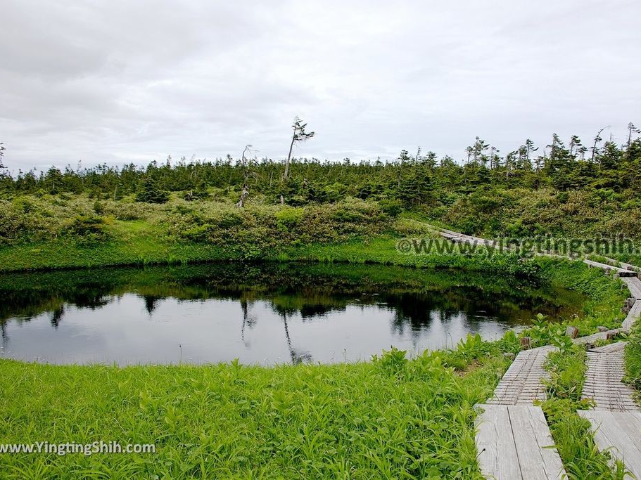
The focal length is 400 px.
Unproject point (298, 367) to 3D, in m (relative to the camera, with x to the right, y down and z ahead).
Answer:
(-0.36, 2.14, 6.68)

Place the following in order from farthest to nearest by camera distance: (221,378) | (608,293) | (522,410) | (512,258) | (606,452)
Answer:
(512,258), (608,293), (221,378), (522,410), (606,452)

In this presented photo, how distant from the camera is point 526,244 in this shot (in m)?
22.8

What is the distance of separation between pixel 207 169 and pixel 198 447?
48.4 metres

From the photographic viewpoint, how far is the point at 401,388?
203 inches

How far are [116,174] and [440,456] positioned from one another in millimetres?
53504

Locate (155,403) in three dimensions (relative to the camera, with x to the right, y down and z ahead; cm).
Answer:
(-202, 201, 497)

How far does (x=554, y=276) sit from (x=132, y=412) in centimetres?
1937

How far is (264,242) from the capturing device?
26434 mm

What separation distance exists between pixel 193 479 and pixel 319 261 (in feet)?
73.1

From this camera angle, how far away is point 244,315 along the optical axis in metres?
14.3

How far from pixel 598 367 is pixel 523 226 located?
22.0m

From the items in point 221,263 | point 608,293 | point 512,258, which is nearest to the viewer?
point 608,293

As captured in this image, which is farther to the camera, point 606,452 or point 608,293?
point 608,293

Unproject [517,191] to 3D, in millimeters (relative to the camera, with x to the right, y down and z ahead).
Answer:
(15740, -3873, 31205)

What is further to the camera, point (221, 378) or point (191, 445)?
point (221, 378)

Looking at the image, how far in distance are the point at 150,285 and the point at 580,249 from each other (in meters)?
22.1

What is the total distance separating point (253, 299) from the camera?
1682 centimetres

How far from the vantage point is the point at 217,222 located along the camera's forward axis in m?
26.7

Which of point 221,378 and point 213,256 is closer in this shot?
point 221,378

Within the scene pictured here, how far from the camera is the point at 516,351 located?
23.4ft

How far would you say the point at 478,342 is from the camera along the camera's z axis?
24.6 ft

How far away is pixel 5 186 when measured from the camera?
120 ft
